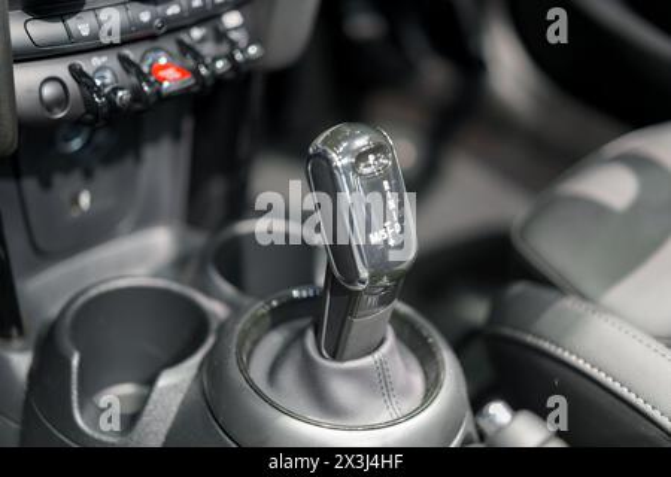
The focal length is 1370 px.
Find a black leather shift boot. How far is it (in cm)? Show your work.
Pixel: (336, 379)
Edges: (249, 362), (424, 394)
Size in pixels = √((424 - 249)² + (394 - 362)²) = 178 px
Actual size ≈ 10.1 cm
Depth = focal length × actual size / size in pixels = 1370 × 10.1 / 178 = 77.7 cm
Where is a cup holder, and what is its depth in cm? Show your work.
Pixel: (118, 355)
Edges: (41, 415), (199, 294)
Size in pixels = √((199 - 41)² + (415 - 294)²) = 199 px
Actual size ≈ 13.0 cm
Depth = focal length × actual size / size in pixels = 1370 × 13.0 / 199 = 89.5 cm
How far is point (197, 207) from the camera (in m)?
1.035
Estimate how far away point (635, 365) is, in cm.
81.4
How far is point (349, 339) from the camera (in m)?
0.763
